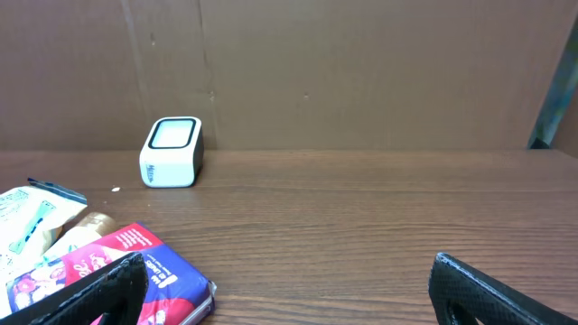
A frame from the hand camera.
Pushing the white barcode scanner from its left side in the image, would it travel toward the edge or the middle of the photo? the middle
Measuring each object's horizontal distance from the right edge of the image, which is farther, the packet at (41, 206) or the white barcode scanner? the packet
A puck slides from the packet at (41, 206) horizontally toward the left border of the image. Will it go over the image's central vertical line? no
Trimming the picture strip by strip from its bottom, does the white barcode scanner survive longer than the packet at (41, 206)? yes
